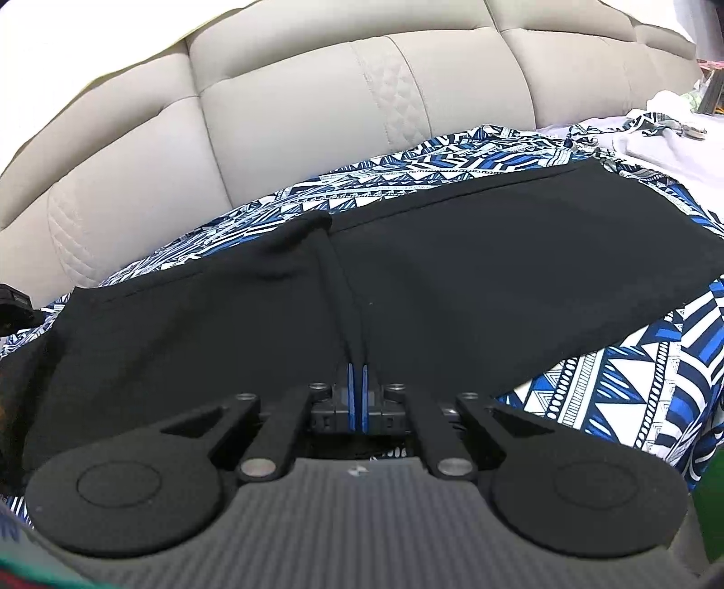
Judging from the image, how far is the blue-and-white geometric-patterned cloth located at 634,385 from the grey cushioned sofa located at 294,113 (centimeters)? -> roughly 56.3 cm
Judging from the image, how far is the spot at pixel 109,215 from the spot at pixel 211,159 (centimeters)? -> roughly 21.5 cm
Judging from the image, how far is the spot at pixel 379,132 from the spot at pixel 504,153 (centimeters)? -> roughly 22.5 cm
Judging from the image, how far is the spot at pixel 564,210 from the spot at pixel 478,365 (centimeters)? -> roughly 17.0 cm
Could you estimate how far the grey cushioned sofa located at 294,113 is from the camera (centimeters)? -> The depth is 50.4 cm.
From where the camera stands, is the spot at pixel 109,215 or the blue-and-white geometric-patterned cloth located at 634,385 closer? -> That would be the blue-and-white geometric-patterned cloth located at 634,385.
